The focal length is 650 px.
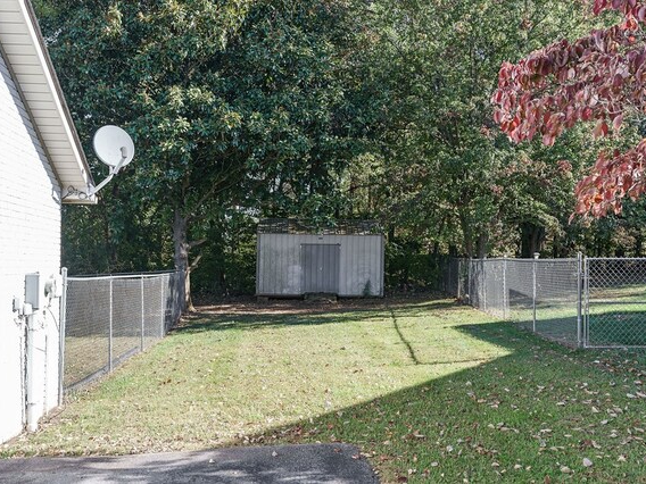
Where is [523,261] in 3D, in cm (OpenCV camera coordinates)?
(401, 40, 1306)

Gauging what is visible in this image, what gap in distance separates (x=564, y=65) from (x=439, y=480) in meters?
2.94

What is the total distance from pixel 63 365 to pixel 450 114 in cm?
1391

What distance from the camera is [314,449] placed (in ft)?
17.9

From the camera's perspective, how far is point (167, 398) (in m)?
7.71

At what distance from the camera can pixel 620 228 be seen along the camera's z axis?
86.6 ft

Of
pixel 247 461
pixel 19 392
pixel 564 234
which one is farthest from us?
pixel 564 234

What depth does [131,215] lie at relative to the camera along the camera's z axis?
1907 centimetres

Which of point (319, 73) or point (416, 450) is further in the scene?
point (319, 73)

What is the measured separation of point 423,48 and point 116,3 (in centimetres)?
836

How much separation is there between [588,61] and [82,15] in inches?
598

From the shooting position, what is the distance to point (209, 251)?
24332 millimetres

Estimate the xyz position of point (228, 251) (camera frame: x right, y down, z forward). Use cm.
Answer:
(-362, 37, 2481)

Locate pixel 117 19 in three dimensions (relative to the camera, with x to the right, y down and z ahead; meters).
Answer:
(-4.94, -5.35, 15.61)

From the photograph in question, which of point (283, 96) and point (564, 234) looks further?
point (564, 234)

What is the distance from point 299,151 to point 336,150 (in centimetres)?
133

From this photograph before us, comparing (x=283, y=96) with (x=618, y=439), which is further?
(x=283, y=96)

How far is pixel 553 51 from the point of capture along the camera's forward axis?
3.69m

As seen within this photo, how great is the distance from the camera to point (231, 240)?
2471 cm

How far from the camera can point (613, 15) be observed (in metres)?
17.7

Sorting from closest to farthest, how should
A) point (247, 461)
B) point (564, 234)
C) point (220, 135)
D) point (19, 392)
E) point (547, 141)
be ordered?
point (547, 141), point (247, 461), point (19, 392), point (220, 135), point (564, 234)

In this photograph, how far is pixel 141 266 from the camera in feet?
79.0

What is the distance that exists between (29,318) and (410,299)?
58.3ft
